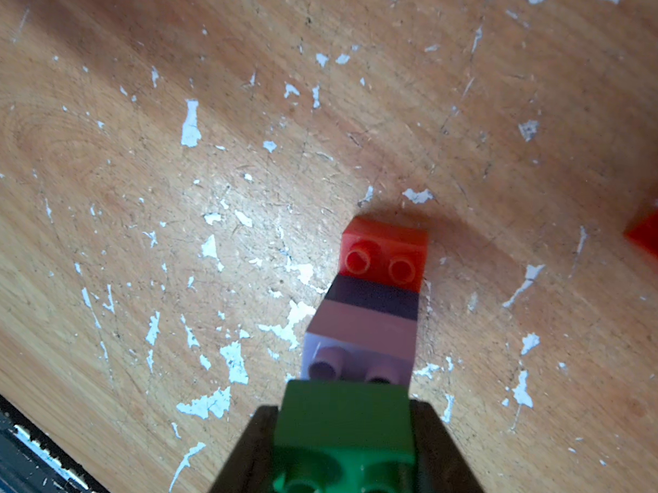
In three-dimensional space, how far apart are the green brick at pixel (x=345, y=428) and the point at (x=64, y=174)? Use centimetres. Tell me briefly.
The green brick at pixel (x=345, y=428) and the point at (x=64, y=174) are 19.0 cm apart.
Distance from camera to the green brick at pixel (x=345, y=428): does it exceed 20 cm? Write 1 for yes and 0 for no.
0
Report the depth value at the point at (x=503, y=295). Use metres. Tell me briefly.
The range from the camera to the point at (x=503, y=295) is 0.146 m.
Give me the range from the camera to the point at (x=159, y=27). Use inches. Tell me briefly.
The point at (x=159, y=27) is at a depth of 5.9 in.
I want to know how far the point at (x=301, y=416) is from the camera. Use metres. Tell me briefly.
The distance between the lens and the point at (x=301, y=416) is 0.078 m.
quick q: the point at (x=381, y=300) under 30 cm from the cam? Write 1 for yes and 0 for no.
1
